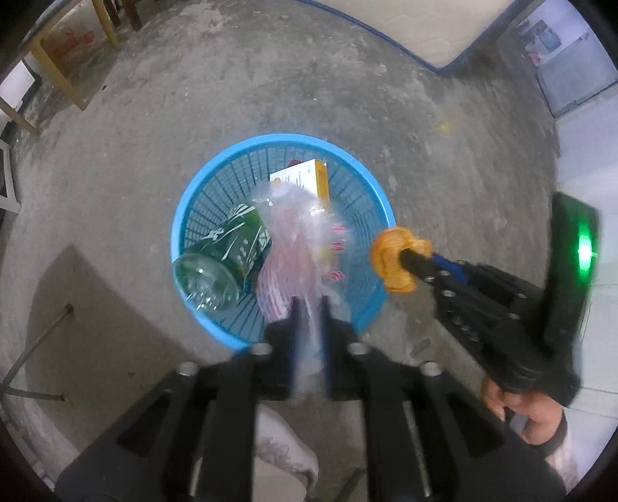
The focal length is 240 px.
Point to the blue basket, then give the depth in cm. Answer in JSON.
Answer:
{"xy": [185, 216], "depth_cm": 23.3}

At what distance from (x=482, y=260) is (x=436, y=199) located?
0.232 m

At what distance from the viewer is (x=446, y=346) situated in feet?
1.667

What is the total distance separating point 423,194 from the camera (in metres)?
0.531

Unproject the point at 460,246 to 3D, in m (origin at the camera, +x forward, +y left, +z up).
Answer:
(0.538, -0.394, -0.001)

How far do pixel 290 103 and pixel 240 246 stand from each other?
44.0 cm

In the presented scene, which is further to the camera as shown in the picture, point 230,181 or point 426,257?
point 230,181

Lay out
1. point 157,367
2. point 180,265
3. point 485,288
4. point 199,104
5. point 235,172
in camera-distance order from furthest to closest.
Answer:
point 199,104, point 157,367, point 235,172, point 180,265, point 485,288

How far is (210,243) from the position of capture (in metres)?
0.215

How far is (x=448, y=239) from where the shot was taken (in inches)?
20.94

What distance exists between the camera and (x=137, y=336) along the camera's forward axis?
0.385 m

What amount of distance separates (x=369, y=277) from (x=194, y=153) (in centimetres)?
43.7

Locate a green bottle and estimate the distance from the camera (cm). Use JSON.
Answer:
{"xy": [224, 255], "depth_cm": 21.0}

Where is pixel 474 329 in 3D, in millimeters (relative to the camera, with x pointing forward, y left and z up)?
(99, -87, -44)

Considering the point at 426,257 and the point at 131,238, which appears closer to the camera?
the point at 426,257

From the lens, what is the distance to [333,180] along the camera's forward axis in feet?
1.001

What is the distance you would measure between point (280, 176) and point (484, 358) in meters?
0.275

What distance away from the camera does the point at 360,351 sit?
83 millimetres

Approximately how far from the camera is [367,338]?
472mm

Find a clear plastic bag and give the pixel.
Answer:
(301, 231)
